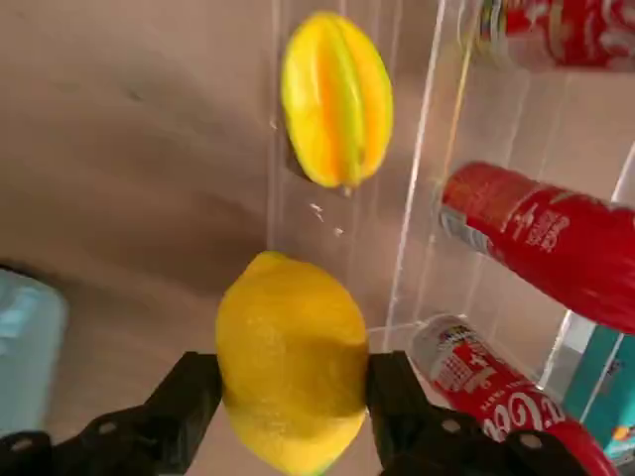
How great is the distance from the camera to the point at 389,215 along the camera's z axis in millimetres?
337

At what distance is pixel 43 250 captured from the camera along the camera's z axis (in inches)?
10.00

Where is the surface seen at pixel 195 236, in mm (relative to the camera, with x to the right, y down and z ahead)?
(-93, -4, 286)

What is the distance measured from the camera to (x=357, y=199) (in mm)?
320

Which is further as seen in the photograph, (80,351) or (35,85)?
(80,351)

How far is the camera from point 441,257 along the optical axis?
37.7 cm

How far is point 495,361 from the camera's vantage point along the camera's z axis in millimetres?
246

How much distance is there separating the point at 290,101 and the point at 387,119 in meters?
0.064

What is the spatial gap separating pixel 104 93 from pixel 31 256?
4.68 inches

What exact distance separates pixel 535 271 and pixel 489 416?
9.6 centimetres

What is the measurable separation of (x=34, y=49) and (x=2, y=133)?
52 mm

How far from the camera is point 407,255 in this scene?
0.362 metres

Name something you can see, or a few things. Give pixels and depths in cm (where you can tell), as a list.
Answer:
- clear rack [417,199]
- lemon [291,362]
- bottles [542,232]: 17.7 cm

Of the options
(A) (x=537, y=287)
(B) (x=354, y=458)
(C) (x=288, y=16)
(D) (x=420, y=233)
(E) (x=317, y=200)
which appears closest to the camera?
(A) (x=537, y=287)

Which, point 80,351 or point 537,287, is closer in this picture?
point 537,287

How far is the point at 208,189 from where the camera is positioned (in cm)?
27.6

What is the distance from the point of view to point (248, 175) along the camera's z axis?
0.922 ft

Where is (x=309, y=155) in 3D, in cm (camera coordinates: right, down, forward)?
(-0.7, -5.5, 24.2)
